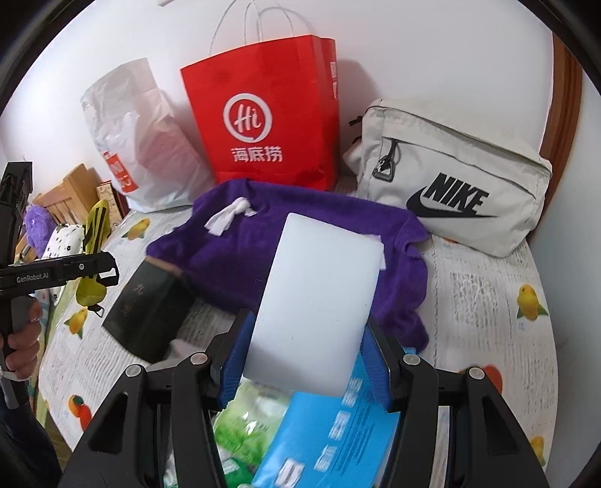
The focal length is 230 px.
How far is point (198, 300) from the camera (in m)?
0.284
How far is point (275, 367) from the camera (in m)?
0.093
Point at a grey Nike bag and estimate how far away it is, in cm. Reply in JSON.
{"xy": [451, 180], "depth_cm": 25.6}
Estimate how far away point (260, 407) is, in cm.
17.6
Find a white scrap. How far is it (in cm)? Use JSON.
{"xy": [229, 218], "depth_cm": 36.1}
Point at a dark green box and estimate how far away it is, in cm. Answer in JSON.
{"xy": [150, 312], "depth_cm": 21.1}
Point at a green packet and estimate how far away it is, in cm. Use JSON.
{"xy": [244, 424], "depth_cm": 16.5}
